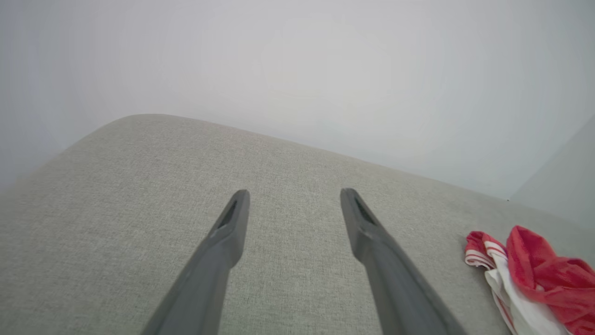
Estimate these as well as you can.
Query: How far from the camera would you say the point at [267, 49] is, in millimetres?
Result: The camera is 435 mm from the point at [267, 49].
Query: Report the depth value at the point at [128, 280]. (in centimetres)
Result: 16.4 cm.
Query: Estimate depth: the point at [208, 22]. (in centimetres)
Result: Close to 41.0 cm.
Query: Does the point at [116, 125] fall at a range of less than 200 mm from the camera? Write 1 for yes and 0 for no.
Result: 0
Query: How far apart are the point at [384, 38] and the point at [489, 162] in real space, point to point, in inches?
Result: It comes to 18.1 in.
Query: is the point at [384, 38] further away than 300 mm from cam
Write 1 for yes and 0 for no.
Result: 1
